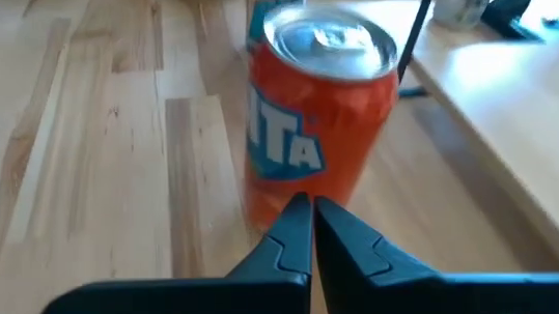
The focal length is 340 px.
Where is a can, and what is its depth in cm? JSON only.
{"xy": [324, 76], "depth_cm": 11.6}
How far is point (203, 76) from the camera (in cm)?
30.3
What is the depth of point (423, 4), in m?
0.259
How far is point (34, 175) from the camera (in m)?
0.215
